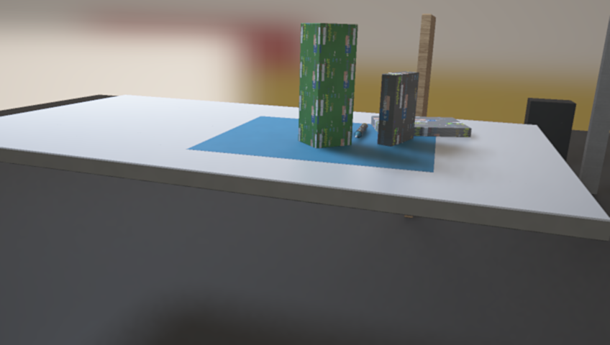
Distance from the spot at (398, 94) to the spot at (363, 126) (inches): 6.0 inches
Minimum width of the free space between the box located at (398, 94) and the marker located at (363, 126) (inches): 1.9 inches
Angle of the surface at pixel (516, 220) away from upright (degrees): 0°
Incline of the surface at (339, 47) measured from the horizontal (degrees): 90°
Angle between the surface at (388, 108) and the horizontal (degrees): 90°
